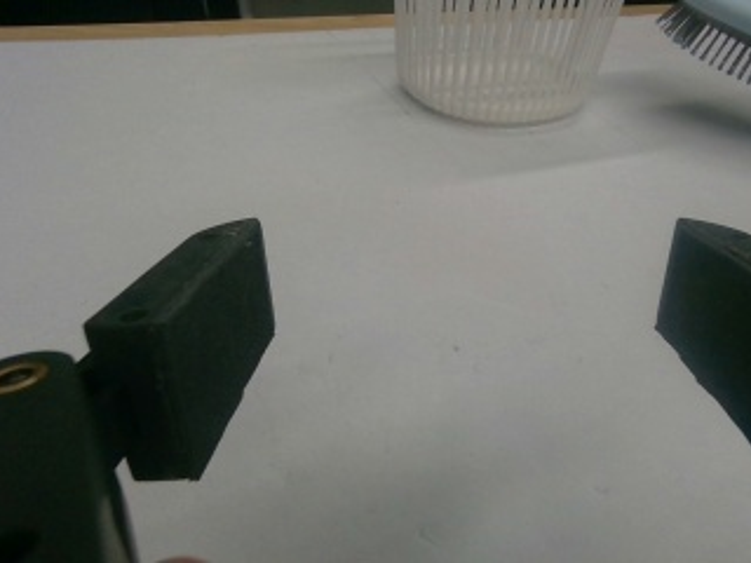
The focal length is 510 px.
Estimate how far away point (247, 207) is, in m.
0.22
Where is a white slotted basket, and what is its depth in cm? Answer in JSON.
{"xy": [498, 57], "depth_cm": 27.0}
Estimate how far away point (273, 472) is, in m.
0.13
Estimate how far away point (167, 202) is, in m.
0.21
